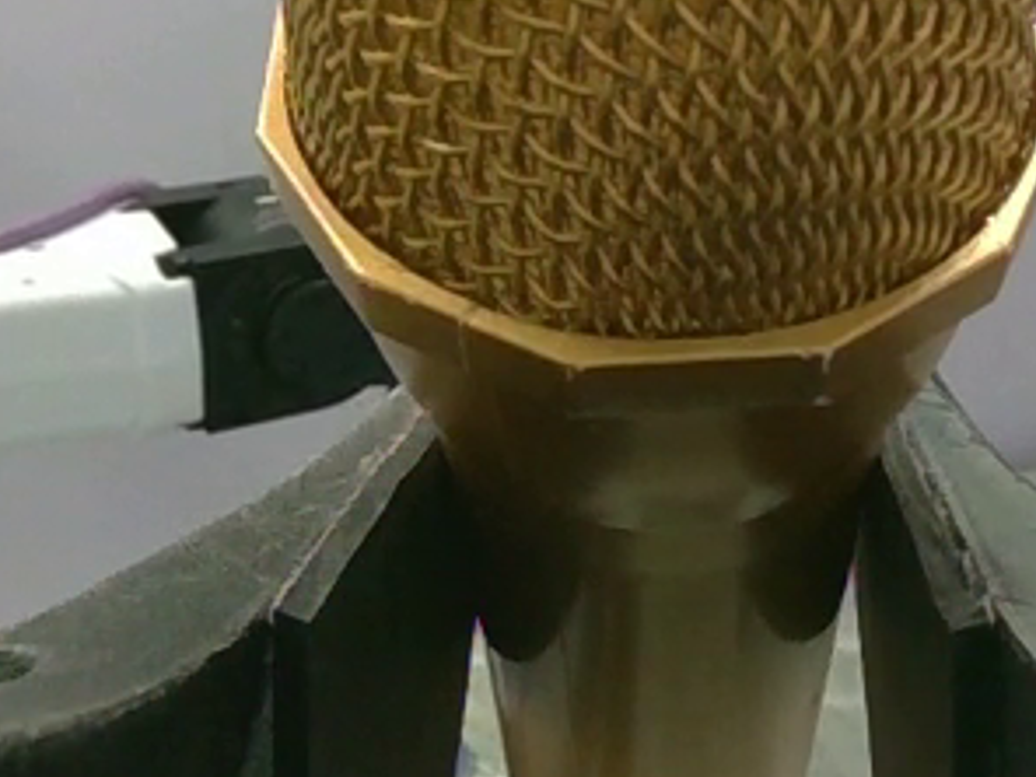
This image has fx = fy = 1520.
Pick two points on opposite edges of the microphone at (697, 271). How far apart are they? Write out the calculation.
Real size ≈ 3.7 cm
Edge pixels: (330, 271), (1002, 271)
Apparent size = 1002 - 330 = 672 px
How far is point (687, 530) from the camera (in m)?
0.095
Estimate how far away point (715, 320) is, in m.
0.079
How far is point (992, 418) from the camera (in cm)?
88.8
